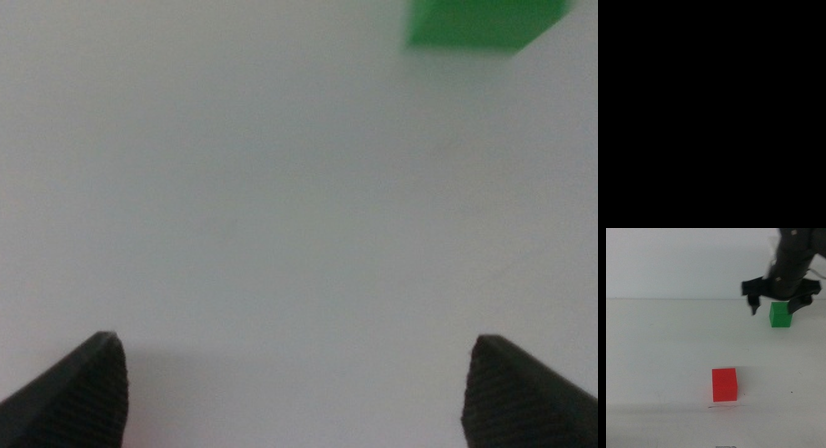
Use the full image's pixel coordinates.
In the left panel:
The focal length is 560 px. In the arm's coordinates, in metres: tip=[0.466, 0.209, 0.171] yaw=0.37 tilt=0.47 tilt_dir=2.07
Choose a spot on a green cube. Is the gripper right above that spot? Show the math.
Green cube: at (486, 26)
Going straight down, the gripper lands at: (299, 330)
Error right in the image: about 0.080 m
Error up in the image: about 0.129 m
Image right, in the arm's axes = (cos(yaw), sin(yaw)) = (cos(0.37), sin(0.37)) = (0.932, 0.362)
Image up, in the arm's axes = (-sin(yaw), cos(yaw)) = (-0.362, 0.932)
Move = error right * image right + error up * image up = 0.080 * (0.932, 0.362) + 0.129 * (-0.362, 0.932) = (0.028, 0.149) m
New position = tip + move = (0.466, 0.209) + (0.028, 0.149) = (0.494, 0.358) m
Distance to move = sqrt(0.028^2 + 0.149^2) = 0.152 m
Lined up (within 0.02 m)? 0.152 >= 0.02, so no
